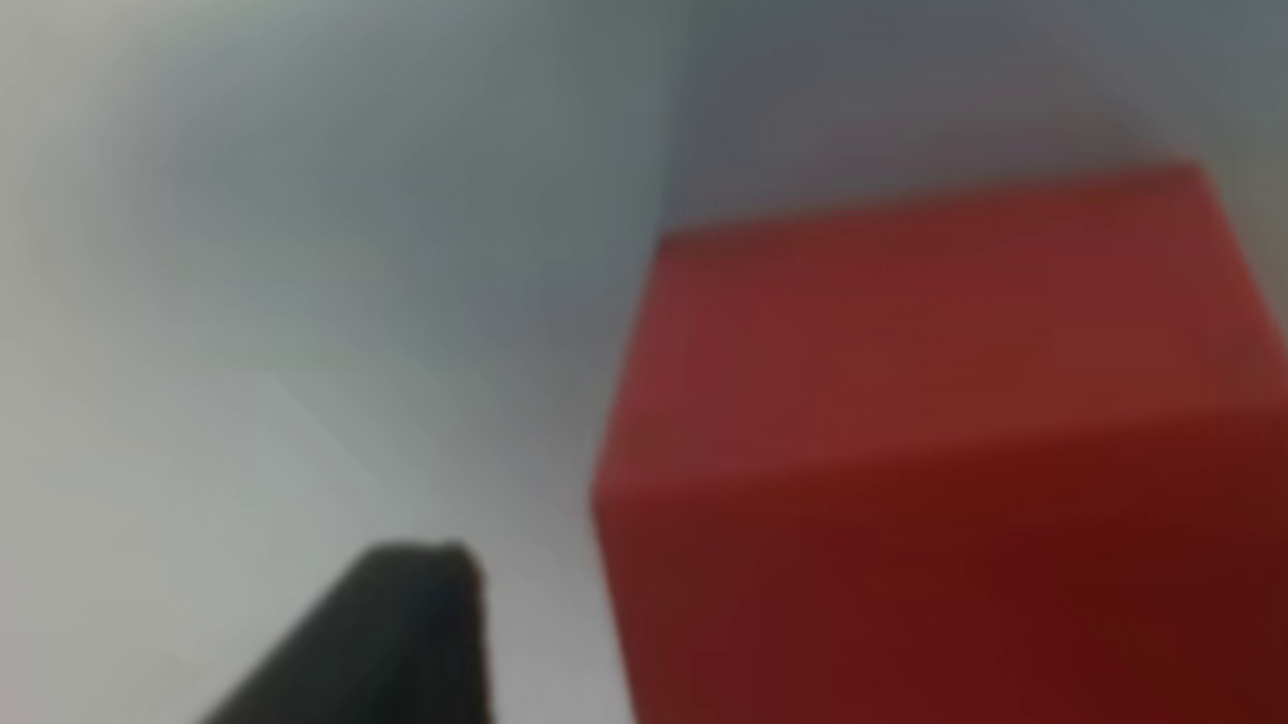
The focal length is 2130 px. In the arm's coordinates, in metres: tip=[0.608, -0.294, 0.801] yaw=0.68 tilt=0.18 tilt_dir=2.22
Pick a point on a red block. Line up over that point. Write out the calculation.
Red block: pixel (964, 554)
Spot straight below the gripper: (879, 613)
Offset right in the picture ≈ 0.005 m
Offset up in the picture ≈ 0.004 m
Picture right, in the arm's axes = (cos(yaw), sin(yaw)) = (cos(0.68), sin(0.68)) = (0.778, 0.629)
Picture up, in the arm's axes = (-sin(yaw), cos(yaw)) = (-0.629, 0.778)
Move = offset right × picture right + offset up × picture up = 0.005 × (0.778, 0.629) + 0.004 × (-0.629, 0.778) = (0.001, 0.006) m
New position = tip + move = (0.608, -0.294) + (0.001, 0.006) = (0.609, -0.288) m
Length of the move = √(0.001² + 0.006²) = 0.006 m
Lined up already (within 0.02 m)? 0.006 < 0.02, so yes
